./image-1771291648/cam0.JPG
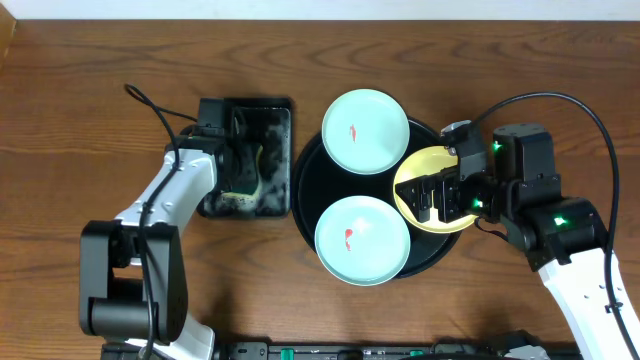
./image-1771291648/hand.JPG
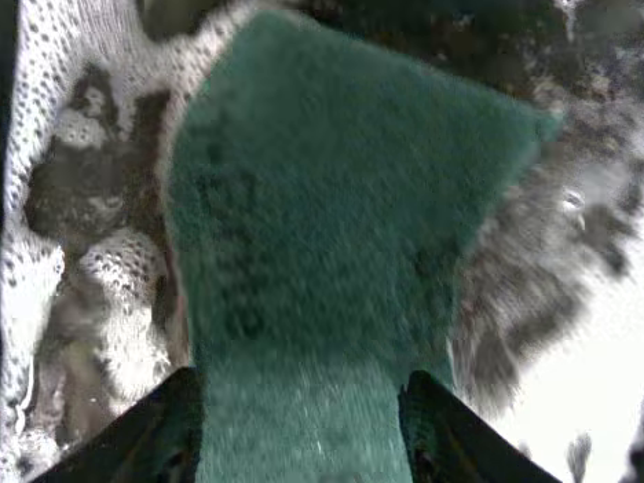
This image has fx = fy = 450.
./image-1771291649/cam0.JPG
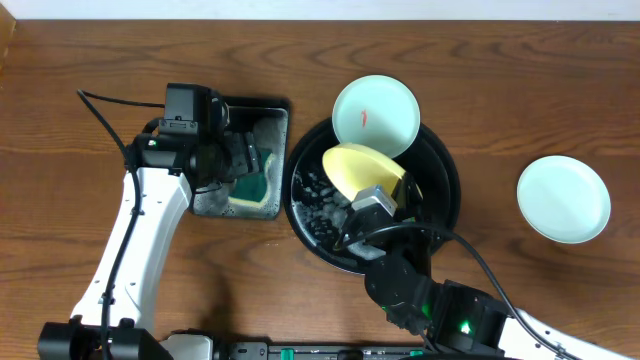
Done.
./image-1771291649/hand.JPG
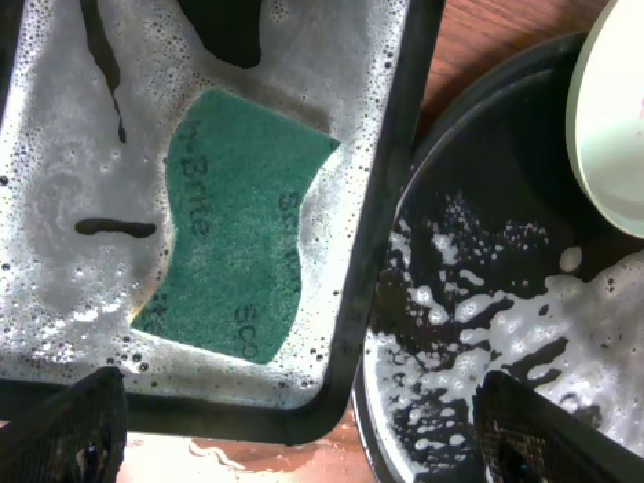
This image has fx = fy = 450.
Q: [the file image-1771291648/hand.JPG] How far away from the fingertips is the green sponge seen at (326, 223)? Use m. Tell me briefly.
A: From the end effector fingertips to the green sponge seen at (326, 223) it is 0.037 metres.
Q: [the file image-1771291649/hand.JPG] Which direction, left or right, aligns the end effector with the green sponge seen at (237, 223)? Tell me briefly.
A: To center on the green sponge seen at (237, 223), the arm must translate left.
